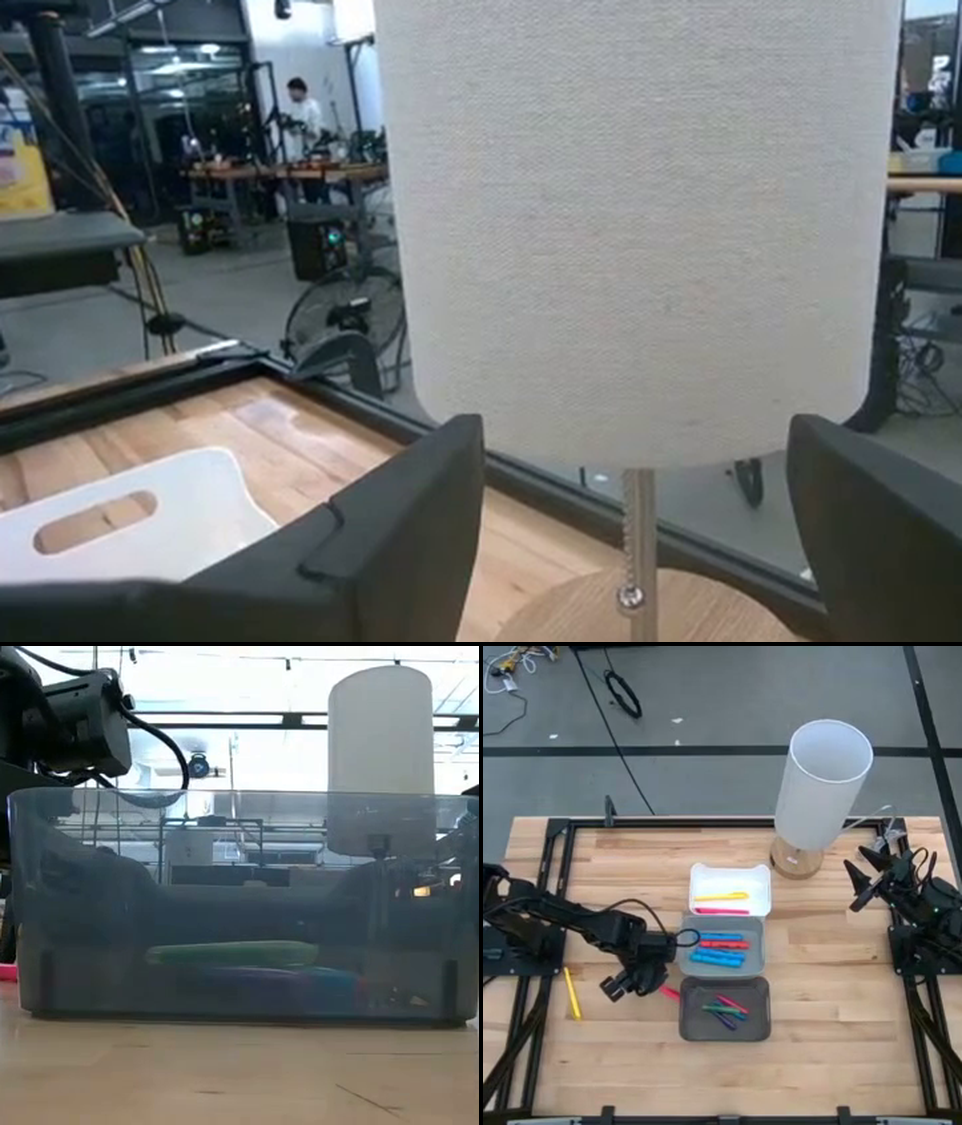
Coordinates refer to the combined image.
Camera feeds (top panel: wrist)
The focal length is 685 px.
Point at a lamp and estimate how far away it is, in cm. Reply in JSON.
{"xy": [635, 199], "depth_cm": 17.9}
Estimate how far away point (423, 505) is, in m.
0.074
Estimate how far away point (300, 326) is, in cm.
272.3
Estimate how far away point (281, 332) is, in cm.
287.0
